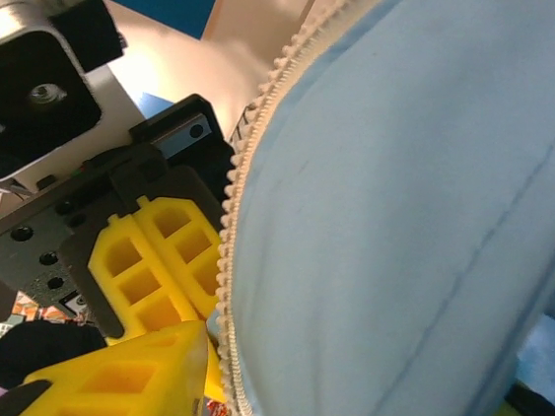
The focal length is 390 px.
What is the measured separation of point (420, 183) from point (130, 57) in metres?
0.685

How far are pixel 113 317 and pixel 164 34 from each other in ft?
2.044

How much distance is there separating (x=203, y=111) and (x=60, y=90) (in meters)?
0.066

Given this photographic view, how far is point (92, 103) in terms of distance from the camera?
4.43 inches

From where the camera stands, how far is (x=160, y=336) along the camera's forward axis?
0.082 meters

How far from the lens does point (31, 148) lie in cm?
11.0

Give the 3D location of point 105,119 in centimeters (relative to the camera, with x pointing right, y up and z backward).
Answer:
(-6.3, 3.2, -14.0)

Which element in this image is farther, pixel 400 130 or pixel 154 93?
pixel 154 93

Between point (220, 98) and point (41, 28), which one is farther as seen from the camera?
point (220, 98)

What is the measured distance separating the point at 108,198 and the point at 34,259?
36 mm

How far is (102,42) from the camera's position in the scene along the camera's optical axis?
10.9 centimetres

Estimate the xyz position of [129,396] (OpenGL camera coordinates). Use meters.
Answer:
(-0.023, -0.030, -0.060)

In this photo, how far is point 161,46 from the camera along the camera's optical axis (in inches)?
25.22

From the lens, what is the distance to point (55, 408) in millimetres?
58

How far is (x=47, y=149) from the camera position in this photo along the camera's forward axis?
4.52 inches

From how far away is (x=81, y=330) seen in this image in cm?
257.3

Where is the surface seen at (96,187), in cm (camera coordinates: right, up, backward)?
(-6.6, 0.7, -13.9)

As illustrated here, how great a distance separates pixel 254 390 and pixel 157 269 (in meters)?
0.051

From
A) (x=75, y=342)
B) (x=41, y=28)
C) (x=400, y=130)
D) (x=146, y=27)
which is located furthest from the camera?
(x=75, y=342)

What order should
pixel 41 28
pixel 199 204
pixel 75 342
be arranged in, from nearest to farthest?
pixel 41 28, pixel 199 204, pixel 75 342

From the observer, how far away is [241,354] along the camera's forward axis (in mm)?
93

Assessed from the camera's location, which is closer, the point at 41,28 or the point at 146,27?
the point at 41,28

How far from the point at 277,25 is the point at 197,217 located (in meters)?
0.614
